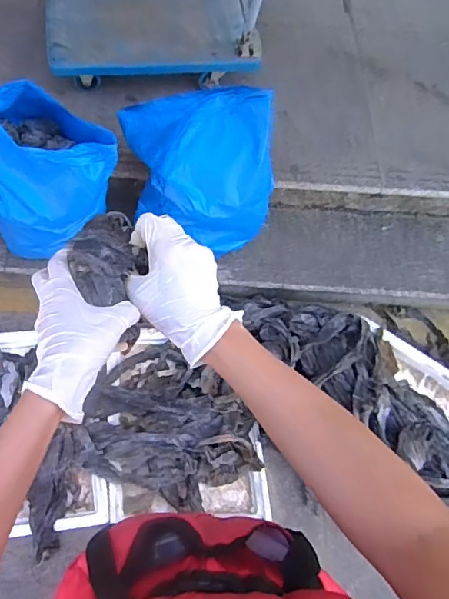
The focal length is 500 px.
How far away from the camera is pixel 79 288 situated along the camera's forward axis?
0.44m

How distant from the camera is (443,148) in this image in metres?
1.87

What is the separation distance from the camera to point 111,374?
1504 mm

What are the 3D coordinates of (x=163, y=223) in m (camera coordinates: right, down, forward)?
(-0.058, -0.069, 0.455)

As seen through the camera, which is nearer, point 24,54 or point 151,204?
point 151,204

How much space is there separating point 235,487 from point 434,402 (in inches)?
27.02

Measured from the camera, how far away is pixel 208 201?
135.5cm

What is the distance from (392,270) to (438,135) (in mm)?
499

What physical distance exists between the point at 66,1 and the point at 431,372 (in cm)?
173.1

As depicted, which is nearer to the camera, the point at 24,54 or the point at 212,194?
the point at 212,194

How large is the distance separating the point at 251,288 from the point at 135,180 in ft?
1.70

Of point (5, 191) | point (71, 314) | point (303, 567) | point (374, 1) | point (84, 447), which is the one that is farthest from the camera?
point (374, 1)

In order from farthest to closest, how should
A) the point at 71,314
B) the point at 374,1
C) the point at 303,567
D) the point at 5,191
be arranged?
1. the point at 374,1
2. the point at 5,191
3. the point at 303,567
4. the point at 71,314

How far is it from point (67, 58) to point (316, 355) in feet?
4.04

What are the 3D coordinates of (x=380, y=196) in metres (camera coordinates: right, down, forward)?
(0.494, -0.339, 1.790)

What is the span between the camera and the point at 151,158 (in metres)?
1.37

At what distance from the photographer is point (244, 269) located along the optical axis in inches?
65.48

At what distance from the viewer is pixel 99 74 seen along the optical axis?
162.7 cm

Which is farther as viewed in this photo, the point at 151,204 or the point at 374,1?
the point at 374,1

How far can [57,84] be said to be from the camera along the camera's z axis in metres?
1.67

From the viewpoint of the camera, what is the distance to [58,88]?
168.5 centimetres

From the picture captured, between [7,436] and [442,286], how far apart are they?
5.556 feet

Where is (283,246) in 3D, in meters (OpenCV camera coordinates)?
(0.182, -0.177, 1.745)
